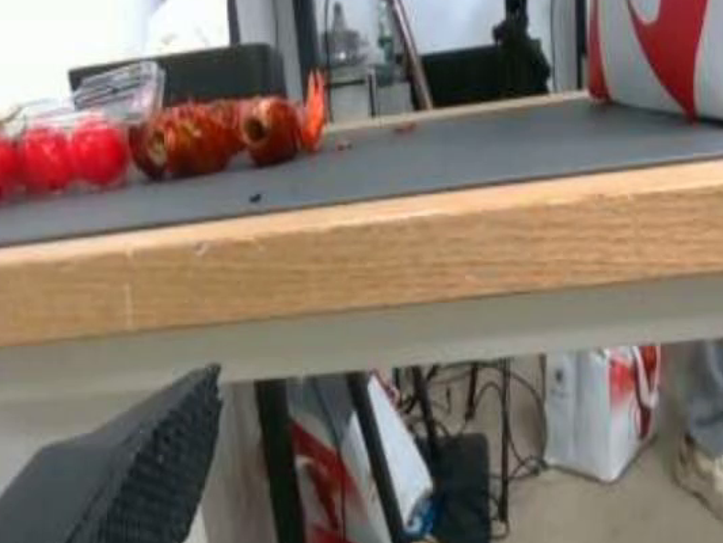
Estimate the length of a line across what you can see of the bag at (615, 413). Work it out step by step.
True size ≈ 30.0 cm
Opposite edges: (545, 413), (657, 413)
Apparent size = 657 - 545 = 112 px
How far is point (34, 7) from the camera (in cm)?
85.6
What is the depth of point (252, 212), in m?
0.236
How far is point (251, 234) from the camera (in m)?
0.207
